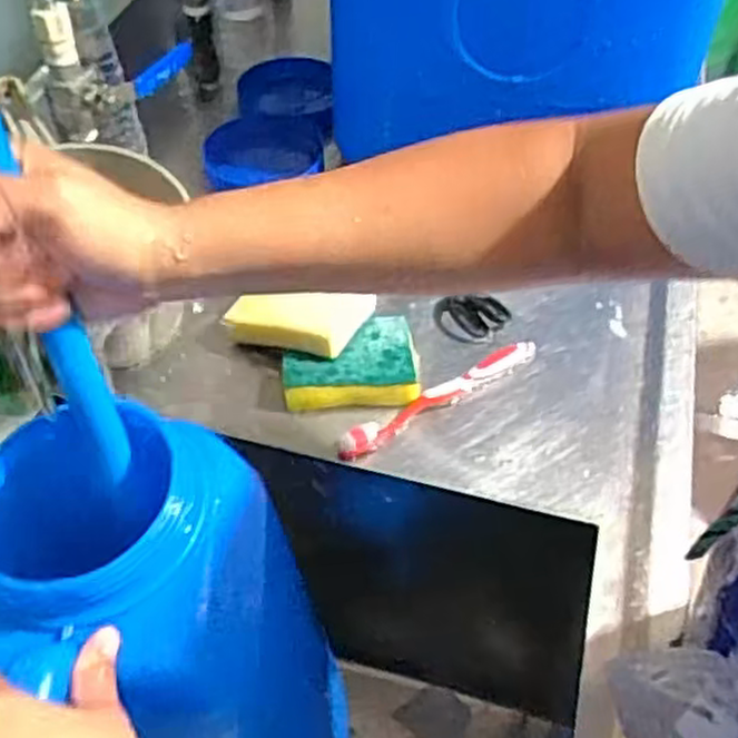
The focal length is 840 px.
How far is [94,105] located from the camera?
67.3 cm

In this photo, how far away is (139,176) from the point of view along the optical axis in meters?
0.69

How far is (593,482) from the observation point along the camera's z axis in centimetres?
60.6

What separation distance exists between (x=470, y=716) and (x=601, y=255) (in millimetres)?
570

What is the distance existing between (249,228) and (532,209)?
0.451 ft

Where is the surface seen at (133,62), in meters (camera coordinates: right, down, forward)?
(-0.247, -0.320, 0.875)

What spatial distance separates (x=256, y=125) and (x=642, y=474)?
1.700ft

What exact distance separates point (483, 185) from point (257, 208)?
110mm

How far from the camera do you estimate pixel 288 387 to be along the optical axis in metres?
0.63

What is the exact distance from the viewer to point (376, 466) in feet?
2.00

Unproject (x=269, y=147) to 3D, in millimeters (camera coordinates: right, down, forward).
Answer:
(-101, -224, 850)

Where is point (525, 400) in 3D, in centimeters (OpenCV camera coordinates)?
(12.1, 2.4, 65.7)

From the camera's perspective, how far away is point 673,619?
1.726 ft

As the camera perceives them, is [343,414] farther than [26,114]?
No

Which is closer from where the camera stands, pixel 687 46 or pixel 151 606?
pixel 151 606

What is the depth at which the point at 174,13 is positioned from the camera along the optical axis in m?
0.86

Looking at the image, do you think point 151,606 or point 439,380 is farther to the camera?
point 439,380

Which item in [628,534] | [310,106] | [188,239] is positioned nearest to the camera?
[188,239]

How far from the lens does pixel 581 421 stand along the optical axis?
2.120ft

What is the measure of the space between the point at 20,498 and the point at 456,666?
1.672ft

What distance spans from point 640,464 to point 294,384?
25.9cm

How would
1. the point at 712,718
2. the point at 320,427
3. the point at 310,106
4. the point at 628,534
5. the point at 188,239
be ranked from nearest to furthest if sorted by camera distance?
the point at 712,718, the point at 188,239, the point at 628,534, the point at 320,427, the point at 310,106

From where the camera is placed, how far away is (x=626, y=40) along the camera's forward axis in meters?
0.70
